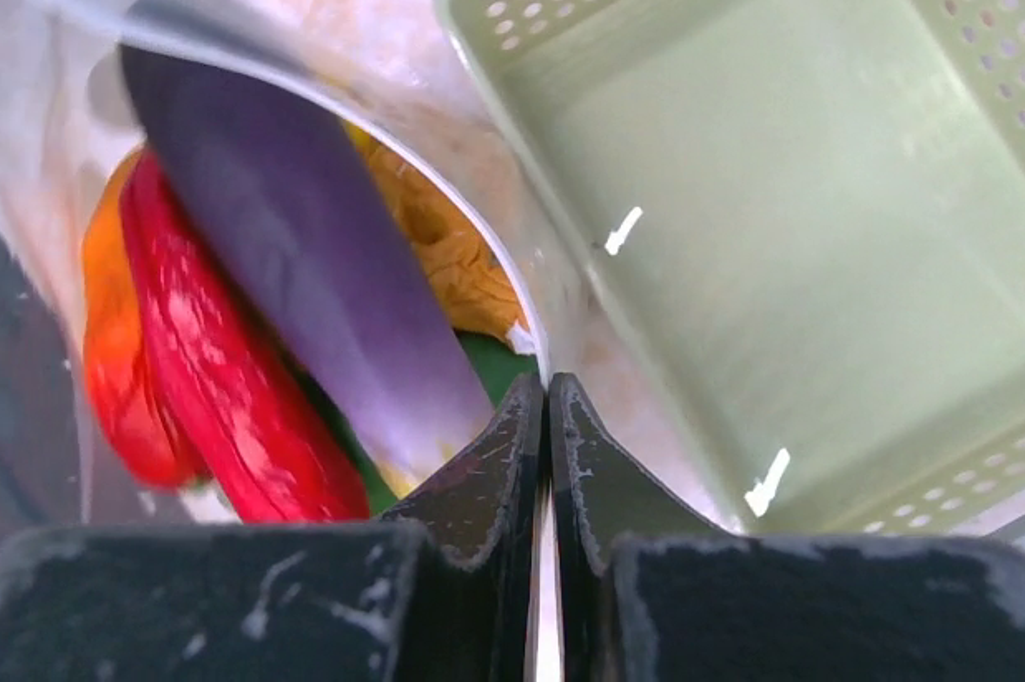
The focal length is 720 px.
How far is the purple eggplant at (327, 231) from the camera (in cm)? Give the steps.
Physical size ≈ 4.3 cm
Opposite edges: (238, 285), (382, 199)
Size in pixels = sqrt((382 - 238)^2 + (285 - 199)^2) = 168 px
Depth = focal length * physical size / size in pixels = 720 * 4.3 / 168 = 18.4 cm
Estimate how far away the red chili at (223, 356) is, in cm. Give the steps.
Physical size ≈ 3.2 cm
Opposite edges: (164, 395), (263, 331)
Size in pixels = sqrt((263 - 164)^2 + (395 - 331)^2) = 118 px
Depth = focal length * physical size / size in pixels = 720 * 3.2 / 118 = 19.5 cm
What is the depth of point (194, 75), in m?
0.184
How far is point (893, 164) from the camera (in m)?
0.339
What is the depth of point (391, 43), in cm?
36.5
